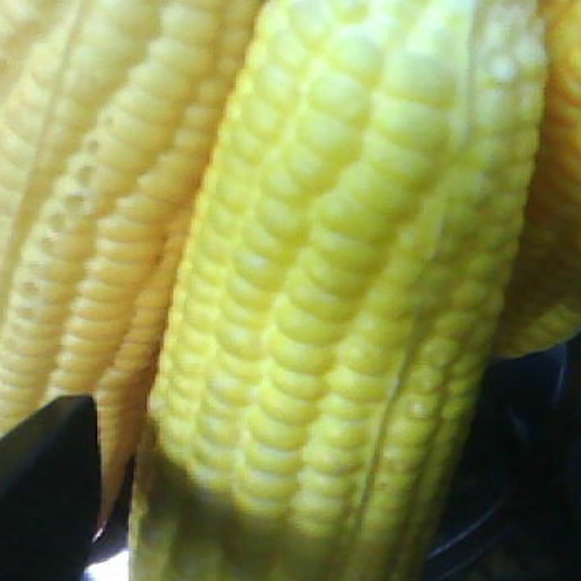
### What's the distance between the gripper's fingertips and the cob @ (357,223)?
4.2 cm.

